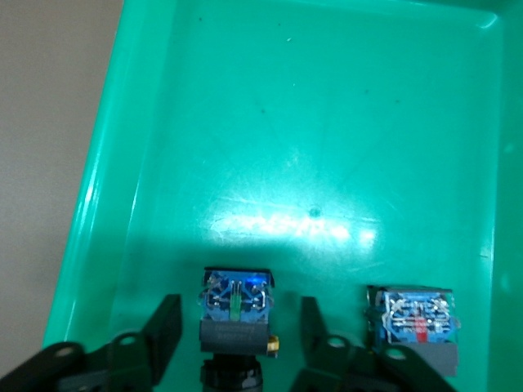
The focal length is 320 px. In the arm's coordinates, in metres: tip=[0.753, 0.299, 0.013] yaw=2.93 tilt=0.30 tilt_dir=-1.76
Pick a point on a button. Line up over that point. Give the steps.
Button: pixel (235, 314)
Going straight down, the gripper lands at: (242, 312)
Gap right in the image ≈ -0.003 m
Gap up in the image ≈ 0.003 m
Image right, in the arm's axes = (cos(yaw), sin(yaw)) = (cos(2.93), sin(2.93)) = (-0.978, 0.210)
Image up, in the arm's axes = (-sin(yaw), cos(yaw)) = (-0.210, -0.978)
Move = gap right * image right + gap up * image up = -0.003 * (-0.978, 0.210) + 0.003 * (-0.210, -0.978) = (0.002, -0.004) m
Goal = tip + move = (0.753, 0.299) + (0.002, -0.004) = (0.755, 0.295) m
Length of the move = sqrt(0.002^2 + (-0.004)^2) = 0.004 m
Lined up before moving (within 0.02 m)? 0.004 < 0.02, so yes
